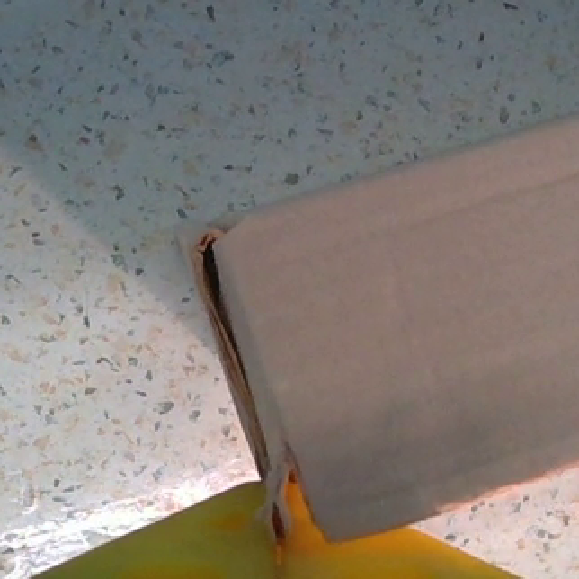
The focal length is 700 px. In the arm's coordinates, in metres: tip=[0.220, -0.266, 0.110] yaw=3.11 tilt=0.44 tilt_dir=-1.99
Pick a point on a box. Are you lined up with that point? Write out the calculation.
Box: pixel (540, 306)
Spot straight below the gripper: (216, 371)
Gap right in the picture ≈ 0.029 m
Gap up in the picture ≈ 0.031 m
Picture right, in the arm's axes = (cos(yaw), sin(yaw)) = (cos(3.11), sin(3.11)) = (-1.000, 0.032)
Picture up, in the arm's axes = (-sin(yaw), cos(yaw)) = (-0.032, -1.000)
Move = gap right × picture right + gap up × picture up = 0.029 × (-1.000, 0.032) + 0.031 × (-0.032, -1.000) = (-0.030, -0.030) m
New position = tip + move = (0.220, -0.266) + (-0.030, -0.030) = (0.190, -0.296) m
Distance to move = √((-0.030)² + (-0.030)²) = 0.042 m
Lined up (within 0.02 m)? 0.042 ≥ 0.02, so no
